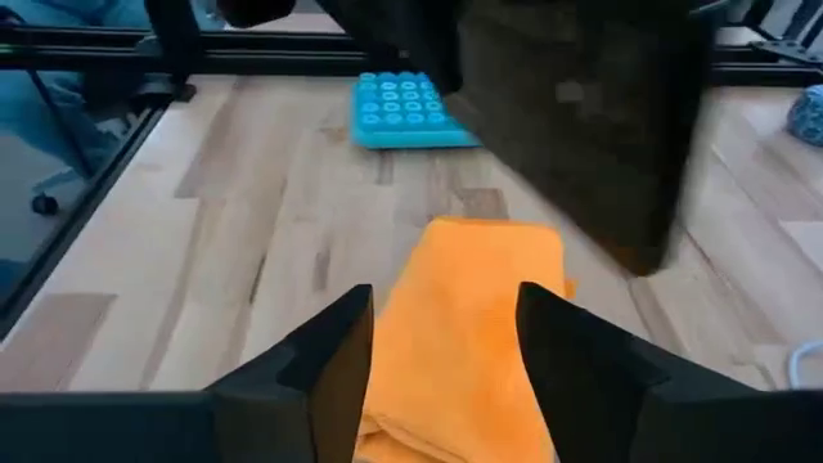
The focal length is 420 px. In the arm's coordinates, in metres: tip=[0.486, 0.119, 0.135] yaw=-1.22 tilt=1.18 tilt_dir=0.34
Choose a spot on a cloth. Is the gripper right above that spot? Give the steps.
Cloth: pixel (476, 323)
Where the gripper would land: below the picture
Gap right in the picture ~ 0.029 m
Gap up in the picture ~ 0.071 m
Picture right, in the arm's axes = (cos(yaw), sin(yaw)) = (cos(-1.22), sin(-1.22)) = (0.344, -0.939)
Picture up, in the arm's axes = (-sin(yaw), cos(yaw)) = (0.939, 0.344)
Move = gap right * picture right + gap up * picture up = 0.029 * (0.344, -0.939) + 0.071 * (0.939, 0.344) = (0.077, -0.003) m
Target = tip + move = (0.486, 0.119) + (0.077, -0.003) = (0.563, 0.116) m
Distance to move = sqrt(0.077**2 + (-0.003)**2) = 0.077 m
Lined up (within 0.02 m)? 0.077 >= 0.02, so no
